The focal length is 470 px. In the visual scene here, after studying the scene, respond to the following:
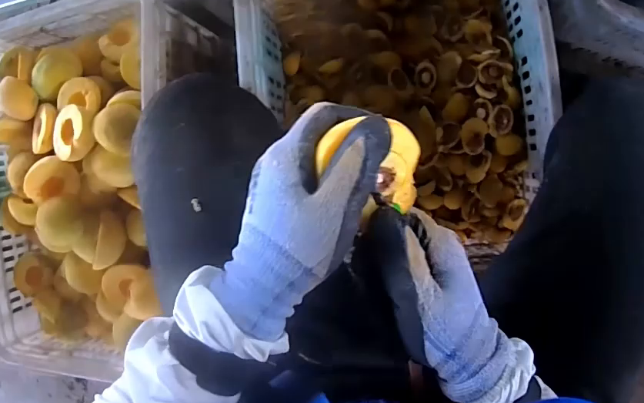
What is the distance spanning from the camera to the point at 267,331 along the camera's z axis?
10.26 inches

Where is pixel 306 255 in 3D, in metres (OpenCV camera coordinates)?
(-0.008, 0.028, 0.250)

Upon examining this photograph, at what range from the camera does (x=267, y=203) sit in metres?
0.26

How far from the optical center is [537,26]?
46.1 cm

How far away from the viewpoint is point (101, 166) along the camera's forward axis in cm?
53.1

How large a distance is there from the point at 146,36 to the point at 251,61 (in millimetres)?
139

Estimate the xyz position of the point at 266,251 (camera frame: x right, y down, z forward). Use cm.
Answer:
(-3.0, 2.7, 25.3)

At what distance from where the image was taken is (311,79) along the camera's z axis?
638mm

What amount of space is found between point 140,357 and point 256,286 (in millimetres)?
94

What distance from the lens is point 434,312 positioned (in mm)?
259

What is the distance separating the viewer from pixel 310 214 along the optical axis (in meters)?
0.25

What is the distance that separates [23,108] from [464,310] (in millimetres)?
629

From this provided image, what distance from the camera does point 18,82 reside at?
0.56 meters

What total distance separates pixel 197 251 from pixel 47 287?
43.8cm

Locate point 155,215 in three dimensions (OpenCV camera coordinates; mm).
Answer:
(-153, 13, 418)

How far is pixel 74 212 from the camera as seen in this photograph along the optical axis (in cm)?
55.8
